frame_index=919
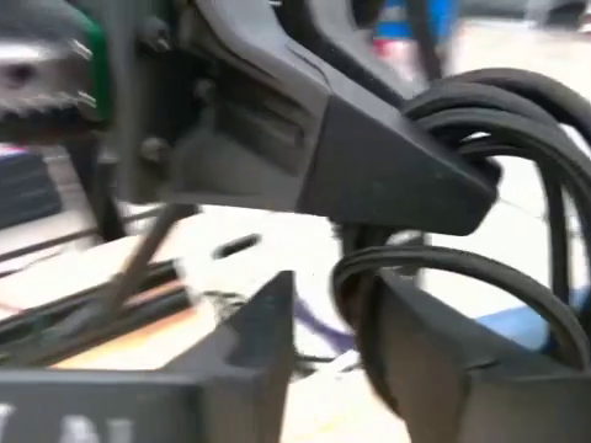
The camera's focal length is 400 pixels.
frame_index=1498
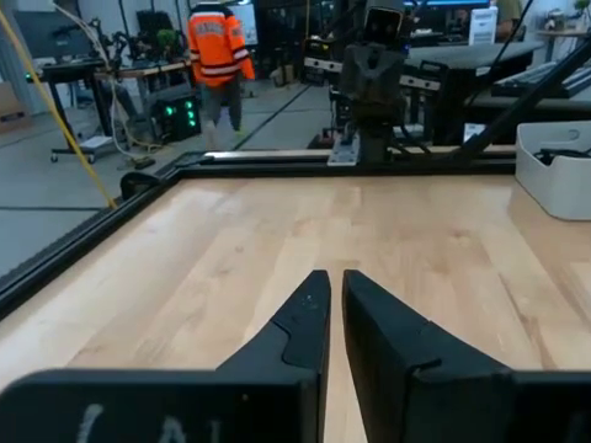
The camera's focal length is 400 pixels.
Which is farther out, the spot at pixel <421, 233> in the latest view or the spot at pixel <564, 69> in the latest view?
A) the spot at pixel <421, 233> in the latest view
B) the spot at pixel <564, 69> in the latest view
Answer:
B)
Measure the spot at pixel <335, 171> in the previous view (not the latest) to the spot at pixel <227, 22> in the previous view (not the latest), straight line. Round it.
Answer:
4 centimeters
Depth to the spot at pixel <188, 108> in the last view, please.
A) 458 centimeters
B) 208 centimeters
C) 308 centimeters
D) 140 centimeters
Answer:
A)
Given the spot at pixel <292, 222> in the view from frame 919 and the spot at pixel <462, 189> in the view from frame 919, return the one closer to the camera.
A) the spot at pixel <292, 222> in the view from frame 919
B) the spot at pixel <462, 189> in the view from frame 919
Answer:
B)
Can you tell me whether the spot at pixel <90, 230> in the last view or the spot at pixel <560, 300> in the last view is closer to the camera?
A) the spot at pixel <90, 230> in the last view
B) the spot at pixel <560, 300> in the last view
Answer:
B)
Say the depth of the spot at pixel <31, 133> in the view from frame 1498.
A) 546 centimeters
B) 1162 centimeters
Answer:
A)
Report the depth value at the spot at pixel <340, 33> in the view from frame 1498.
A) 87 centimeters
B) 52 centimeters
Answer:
B)
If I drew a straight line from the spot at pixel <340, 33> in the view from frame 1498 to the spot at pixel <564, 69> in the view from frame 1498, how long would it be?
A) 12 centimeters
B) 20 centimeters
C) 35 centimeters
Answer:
C)
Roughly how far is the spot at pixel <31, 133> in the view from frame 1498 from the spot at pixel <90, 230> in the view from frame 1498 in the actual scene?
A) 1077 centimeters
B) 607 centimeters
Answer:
B)
